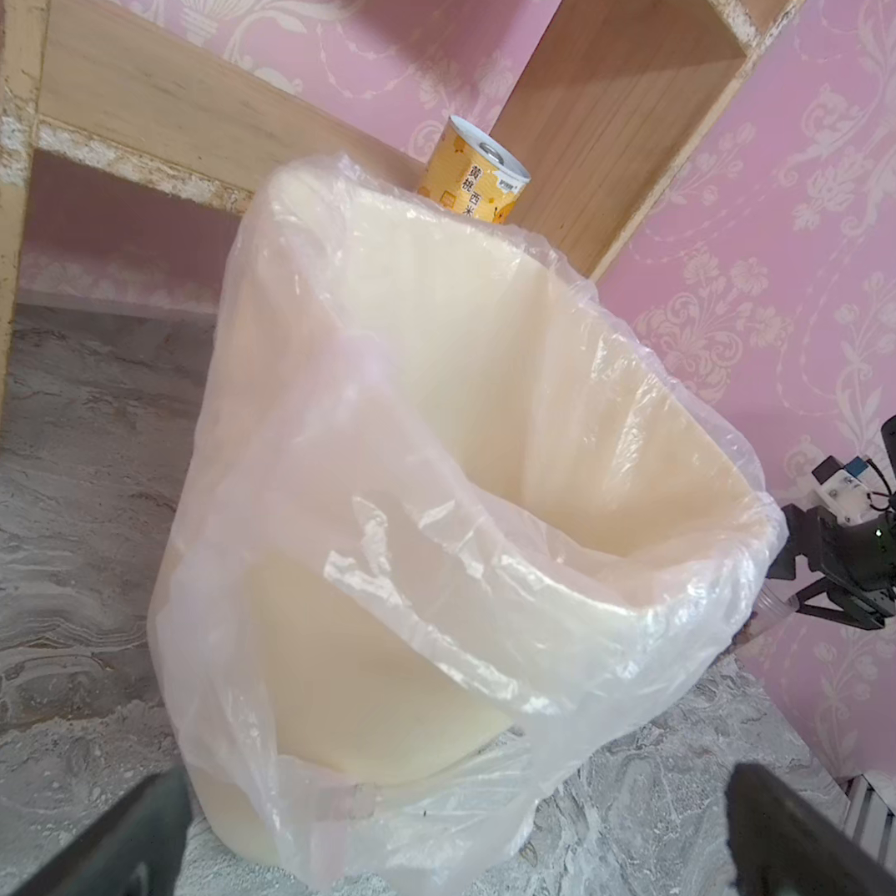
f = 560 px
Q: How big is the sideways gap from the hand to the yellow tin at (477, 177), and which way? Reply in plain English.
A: The off-center distance of the yellow tin at (477, 177) from the gripper centerline is 15 millimetres to the right.
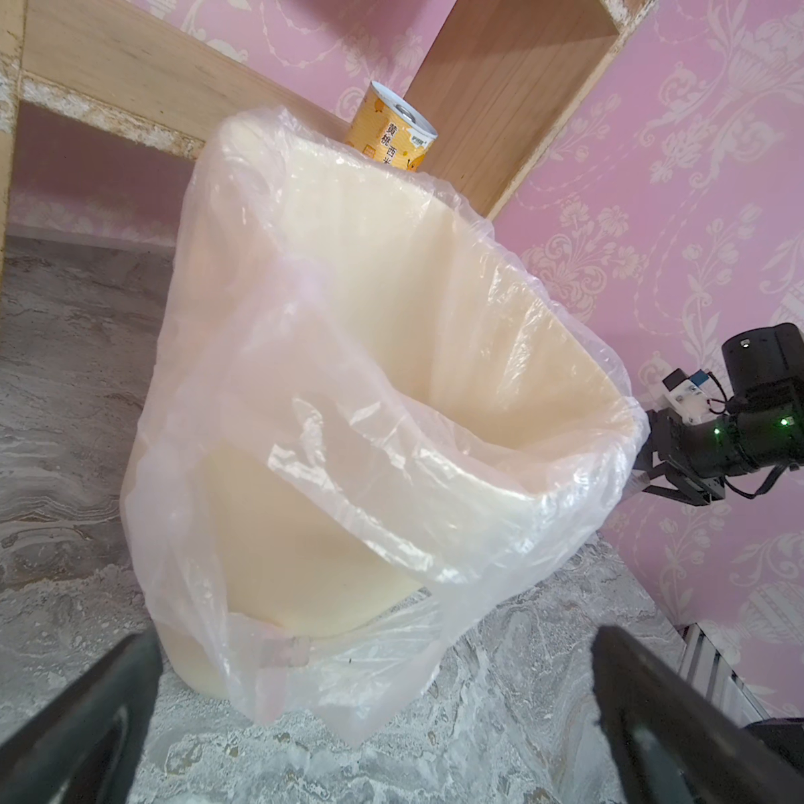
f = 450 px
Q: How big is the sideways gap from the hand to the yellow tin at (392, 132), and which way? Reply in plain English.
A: The off-center distance of the yellow tin at (392, 132) from the gripper centerline is 14 millimetres to the right.
